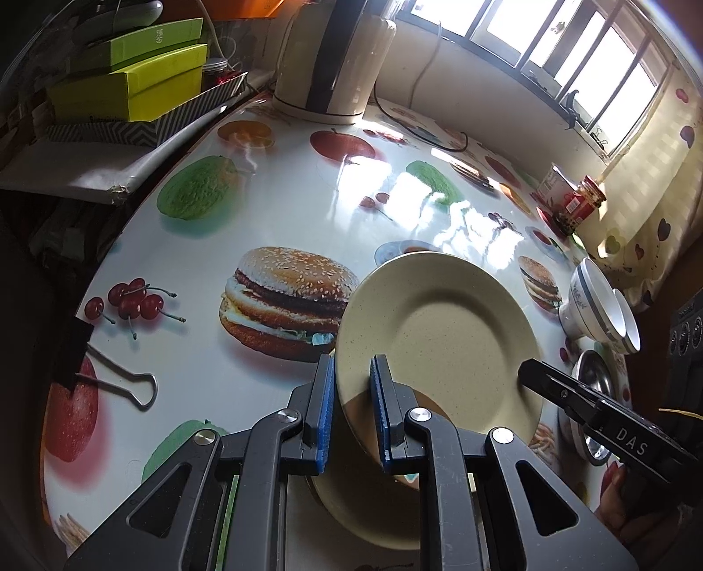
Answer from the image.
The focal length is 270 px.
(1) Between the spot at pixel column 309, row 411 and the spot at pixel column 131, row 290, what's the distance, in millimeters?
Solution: Close to 157 mm.
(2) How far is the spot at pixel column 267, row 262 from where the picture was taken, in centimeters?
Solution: The camera is 18.5 cm from the spot at pixel column 267, row 262.
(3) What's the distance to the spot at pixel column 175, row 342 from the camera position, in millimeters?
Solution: Looks like 139 mm.
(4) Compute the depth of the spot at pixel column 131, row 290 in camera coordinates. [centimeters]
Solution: Looks like 14.2 cm.
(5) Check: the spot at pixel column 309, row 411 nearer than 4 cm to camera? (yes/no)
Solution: no
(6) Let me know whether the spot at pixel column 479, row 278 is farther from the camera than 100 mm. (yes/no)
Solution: yes
